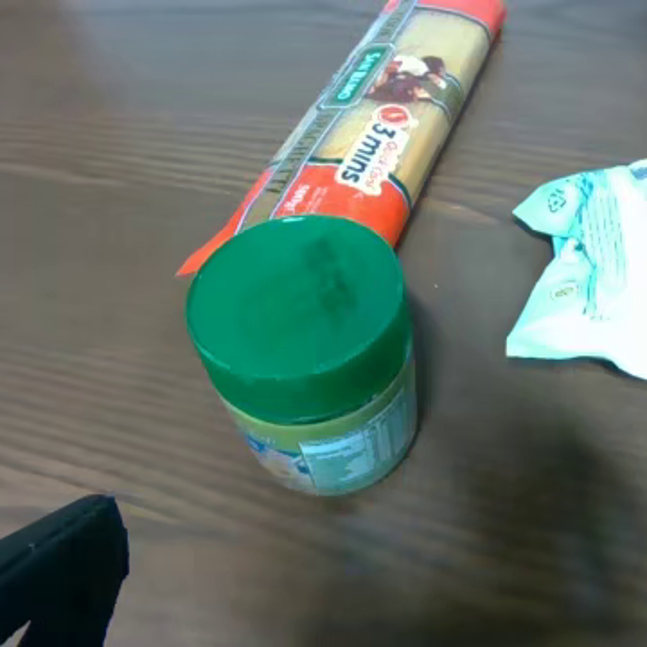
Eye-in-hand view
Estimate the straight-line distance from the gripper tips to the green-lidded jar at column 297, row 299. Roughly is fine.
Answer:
Around 4 inches to the green-lidded jar at column 297, row 299.
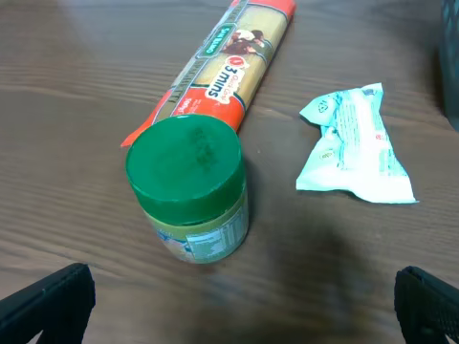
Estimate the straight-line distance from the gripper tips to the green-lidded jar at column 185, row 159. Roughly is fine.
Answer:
Around 4 inches to the green-lidded jar at column 185, row 159.
